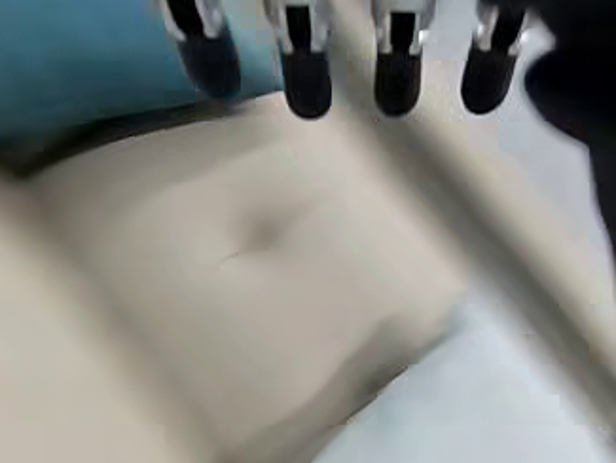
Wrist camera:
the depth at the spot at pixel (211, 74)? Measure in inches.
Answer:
7 in
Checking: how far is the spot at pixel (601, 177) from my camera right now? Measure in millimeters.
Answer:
58 mm
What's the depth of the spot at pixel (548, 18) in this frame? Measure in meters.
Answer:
0.05 m
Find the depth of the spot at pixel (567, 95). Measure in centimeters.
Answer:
6 cm
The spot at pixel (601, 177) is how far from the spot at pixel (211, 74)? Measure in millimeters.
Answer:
131 mm
